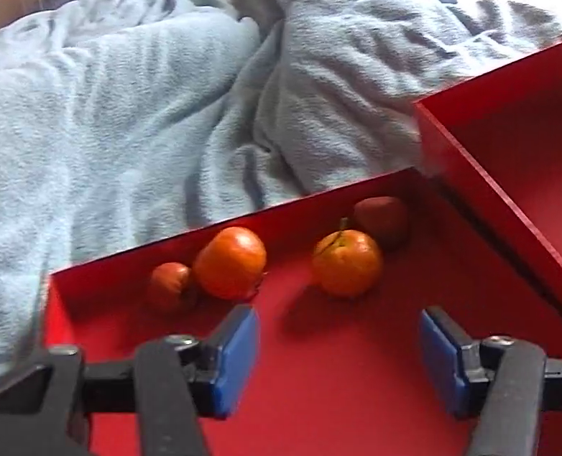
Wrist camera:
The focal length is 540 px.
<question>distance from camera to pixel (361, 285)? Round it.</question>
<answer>11 in.</answer>
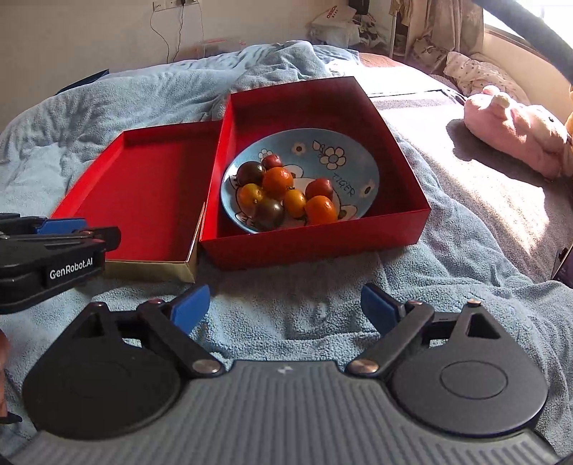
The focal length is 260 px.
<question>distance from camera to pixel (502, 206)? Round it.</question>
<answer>16 in.</answer>
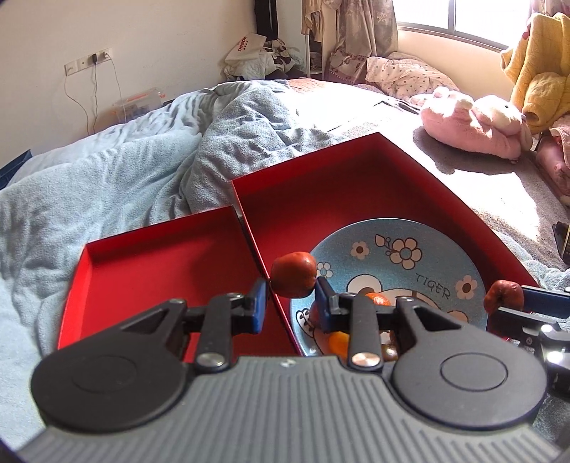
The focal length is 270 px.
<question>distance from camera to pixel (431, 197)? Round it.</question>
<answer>12 in.</answer>
